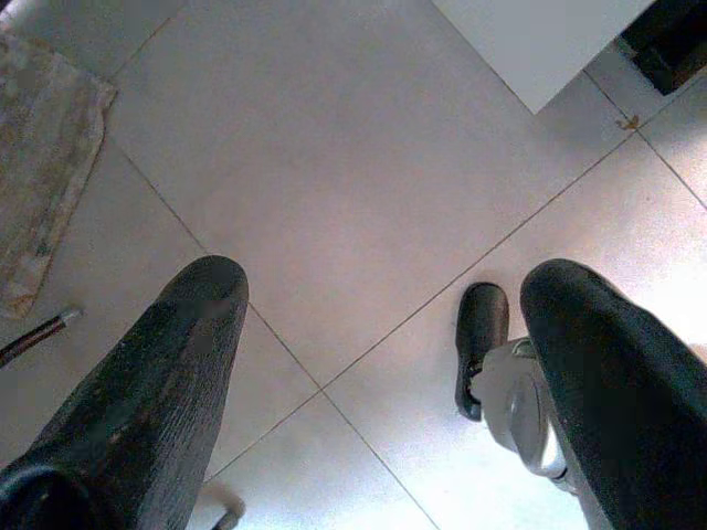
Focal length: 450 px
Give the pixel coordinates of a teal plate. There isn't a teal plate in this view.
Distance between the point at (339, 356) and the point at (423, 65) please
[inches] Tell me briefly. It's about 16.4 inches.
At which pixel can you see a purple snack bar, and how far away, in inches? I don't see the purple snack bar anywhere in the frame.
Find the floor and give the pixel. (331, 166)
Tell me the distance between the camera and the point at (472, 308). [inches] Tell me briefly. The point at (472, 308) sits about 23.6 inches away.
